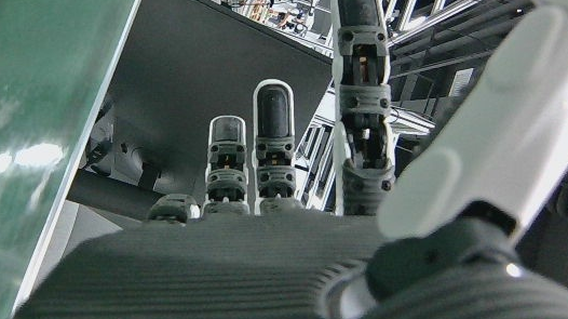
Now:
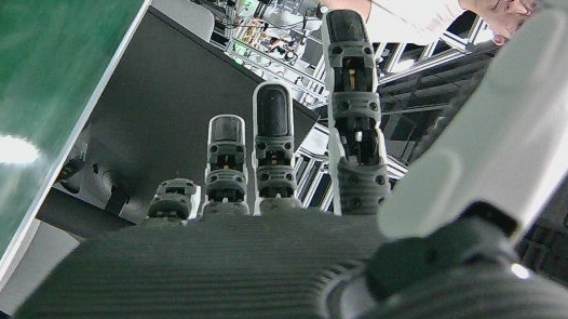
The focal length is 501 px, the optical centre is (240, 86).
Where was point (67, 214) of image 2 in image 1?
[102, 195]
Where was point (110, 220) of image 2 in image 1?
[145, 194]
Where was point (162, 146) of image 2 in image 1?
[188, 115]
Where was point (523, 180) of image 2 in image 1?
on the gripper
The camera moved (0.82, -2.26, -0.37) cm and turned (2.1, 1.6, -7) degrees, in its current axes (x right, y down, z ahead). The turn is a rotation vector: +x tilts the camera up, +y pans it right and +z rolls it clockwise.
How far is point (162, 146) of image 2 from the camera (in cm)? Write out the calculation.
Same point in image 1: (188, 115)
Lens distortion: small
Corrected for the turn = (188, 115) rotated by (-2.1, -1.6, 7) degrees = (169, 126)
Parallax in y = 126 - 146 = -20 px
Pixels from centre = 126 - 86 = 40 px
Depth = (focal length · move down - pixels from centre · move ahead) / parallax = (501 · (-2.26) - 40 · (-0.37)) / (-20) = (-1132.26 - (-14.8)) / (-20) = -1117.46 / (-20) = 55.9 cm
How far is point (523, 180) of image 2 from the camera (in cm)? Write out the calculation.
Same point in image 1: it moves with the camera, so can't triangulate
Depth by eye ≈ 6.8 cm
